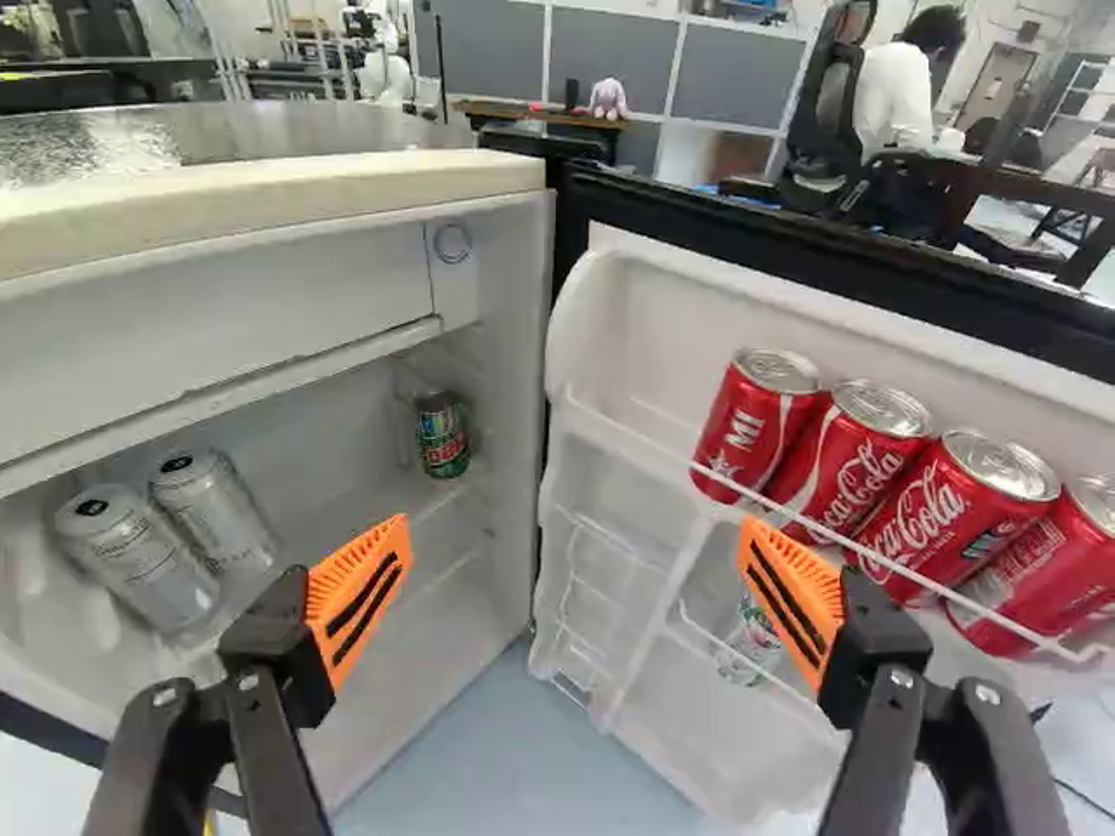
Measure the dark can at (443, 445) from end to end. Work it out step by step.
Real span: about 11.9 cm
Opposite edges: (437, 390), (447, 477)
Span in pixels = sqrt((447 - 437)^2 + (477 - 390)^2) = 88 px
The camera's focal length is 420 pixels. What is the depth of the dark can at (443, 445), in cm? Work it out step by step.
Depth = focal length * real span / span in pixels = 420 * 11.9 / 88 = 56.8 cm
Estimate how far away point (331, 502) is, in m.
0.55
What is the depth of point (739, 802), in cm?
57.7
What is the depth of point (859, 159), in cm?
175.4
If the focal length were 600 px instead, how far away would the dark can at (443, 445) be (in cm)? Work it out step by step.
Depth = focal length * real span / span in pixels = 600 * 11.9 / 88 = 81.1 cm
